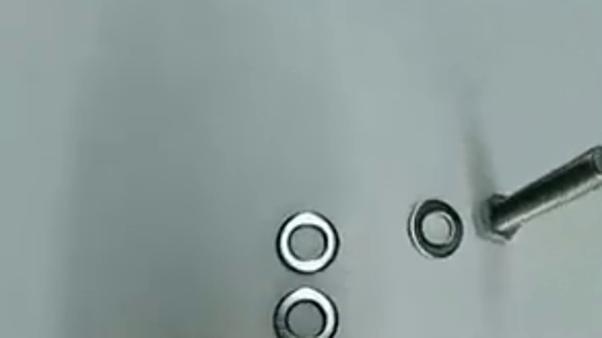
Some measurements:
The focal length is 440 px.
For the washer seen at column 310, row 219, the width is 2 centimeters.
